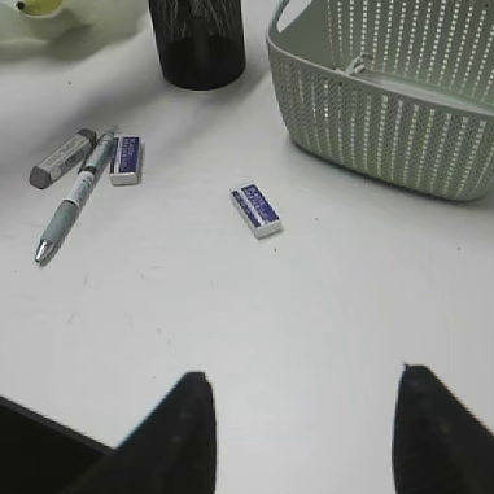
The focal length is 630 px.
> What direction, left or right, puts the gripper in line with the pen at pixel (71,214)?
Left.
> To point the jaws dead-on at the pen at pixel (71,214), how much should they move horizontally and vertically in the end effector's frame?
161 mm left, 67 mm down.
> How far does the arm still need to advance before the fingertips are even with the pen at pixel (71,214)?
338 mm.
